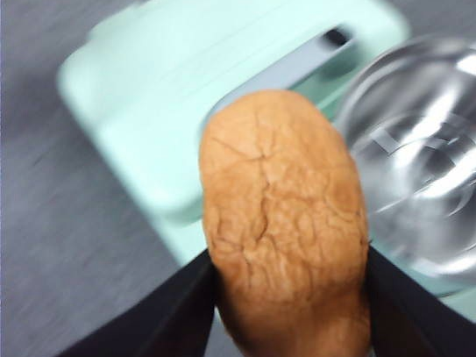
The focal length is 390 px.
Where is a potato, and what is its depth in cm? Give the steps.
Location: (285, 217)
Edges: (206, 239), (366, 229)
Apparent size = sqrt((366 - 206)**2 + (239 - 229)**2) = 160 px
Real size ~ 4.4 cm
Depth = focal length * real size / apparent size = 390 * 4.4 / 160 = 10.7 cm
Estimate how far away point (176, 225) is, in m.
0.294
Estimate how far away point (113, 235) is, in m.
0.345
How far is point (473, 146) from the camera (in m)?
0.286
